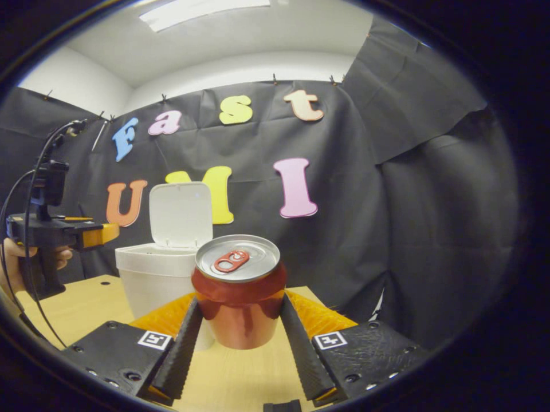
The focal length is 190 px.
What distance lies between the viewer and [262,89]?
3.025 ft

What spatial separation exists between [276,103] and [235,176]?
556mm

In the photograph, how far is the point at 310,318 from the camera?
90 mm

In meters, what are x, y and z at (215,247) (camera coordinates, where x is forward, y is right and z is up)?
(0.116, -0.040, -0.032)

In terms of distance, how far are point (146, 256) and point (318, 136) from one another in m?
0.876

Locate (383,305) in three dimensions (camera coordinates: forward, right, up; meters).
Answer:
(0.689, 0.602, -0.570)

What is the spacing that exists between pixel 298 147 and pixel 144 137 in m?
0.940

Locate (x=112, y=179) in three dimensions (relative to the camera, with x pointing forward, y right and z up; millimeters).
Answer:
(791, -997, 202)

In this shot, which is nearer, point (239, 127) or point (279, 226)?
point (279, 226)

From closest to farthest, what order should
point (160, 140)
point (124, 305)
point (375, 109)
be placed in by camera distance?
point (124, 305) → point (375, 109) → point (160, 140)

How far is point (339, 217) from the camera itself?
2.574 ft

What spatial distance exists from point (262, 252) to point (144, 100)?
1.875 meters

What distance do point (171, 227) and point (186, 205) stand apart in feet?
0.283

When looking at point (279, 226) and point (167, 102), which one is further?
point (167, 102)

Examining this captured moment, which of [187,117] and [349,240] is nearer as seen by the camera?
[349,240]

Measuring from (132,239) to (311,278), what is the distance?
3.101 feet

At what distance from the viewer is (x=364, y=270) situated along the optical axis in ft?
2.435

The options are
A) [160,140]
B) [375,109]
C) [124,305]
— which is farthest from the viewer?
[160,140]

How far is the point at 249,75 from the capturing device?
99.1 cm

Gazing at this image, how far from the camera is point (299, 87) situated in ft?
2.934

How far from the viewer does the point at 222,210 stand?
804 mm

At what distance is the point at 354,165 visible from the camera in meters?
0.805

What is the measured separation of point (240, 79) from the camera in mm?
986
